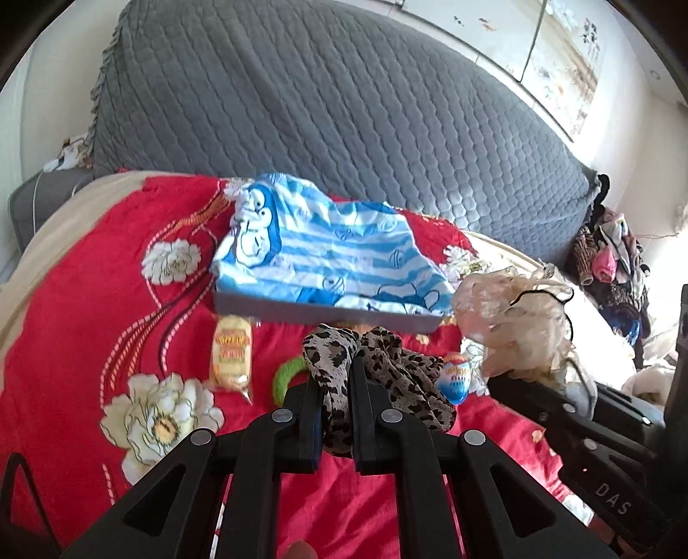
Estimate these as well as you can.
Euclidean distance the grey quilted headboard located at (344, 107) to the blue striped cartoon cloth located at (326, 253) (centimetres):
43
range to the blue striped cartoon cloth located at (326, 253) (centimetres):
43
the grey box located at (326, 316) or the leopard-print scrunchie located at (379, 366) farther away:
grey box
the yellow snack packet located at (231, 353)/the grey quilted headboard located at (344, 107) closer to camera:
yellow snack packet
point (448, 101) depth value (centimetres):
57
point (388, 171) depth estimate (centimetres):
68
